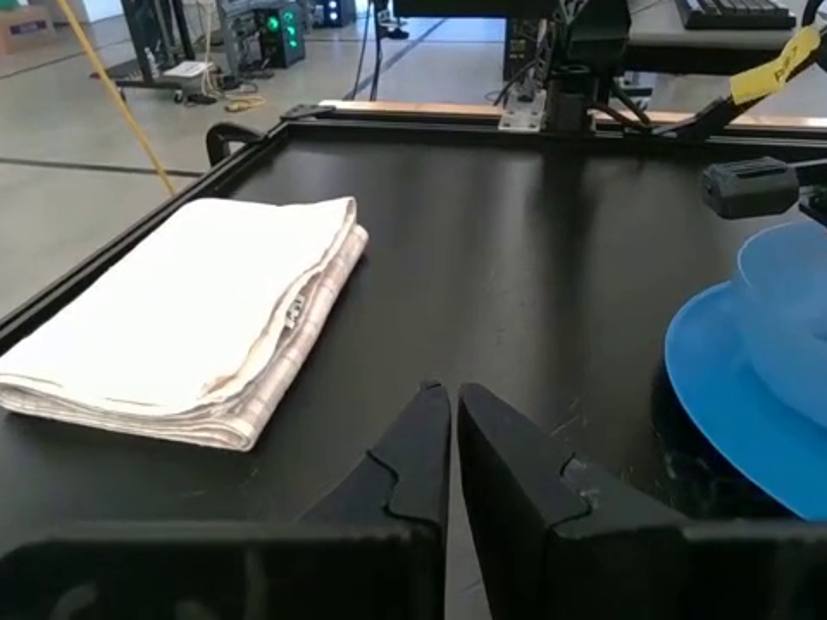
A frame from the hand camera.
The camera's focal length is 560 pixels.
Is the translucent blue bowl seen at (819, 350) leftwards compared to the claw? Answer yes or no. no
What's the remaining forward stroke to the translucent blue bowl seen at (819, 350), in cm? approx. 14.4 centimetres
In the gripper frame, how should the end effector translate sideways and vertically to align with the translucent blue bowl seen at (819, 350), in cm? right by 18.6 centimetres, down by 4.9 centimetres
